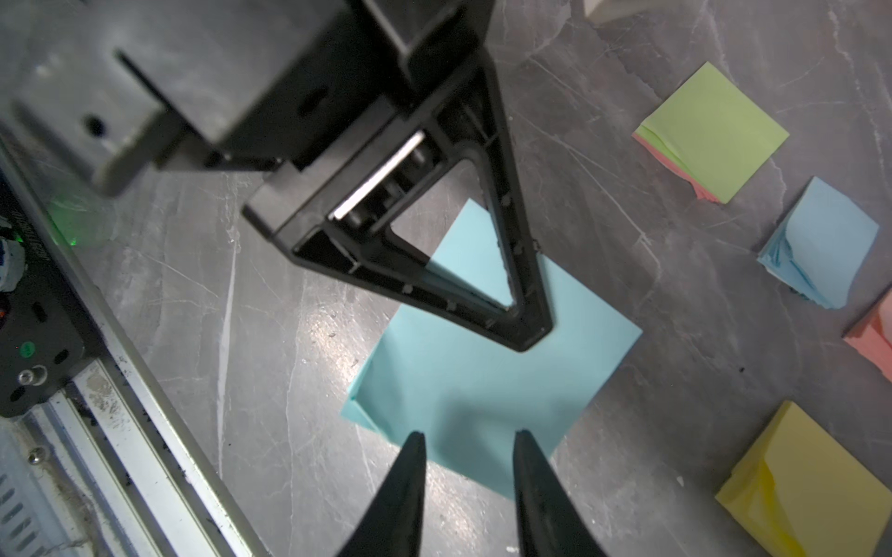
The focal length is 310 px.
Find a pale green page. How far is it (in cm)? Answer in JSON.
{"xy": [717, 132], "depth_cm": 21.9}
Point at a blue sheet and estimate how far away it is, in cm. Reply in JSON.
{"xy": [444, 384], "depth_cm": 11.0}
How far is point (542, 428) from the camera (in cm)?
11.5
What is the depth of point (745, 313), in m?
0.210
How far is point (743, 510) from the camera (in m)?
0.183
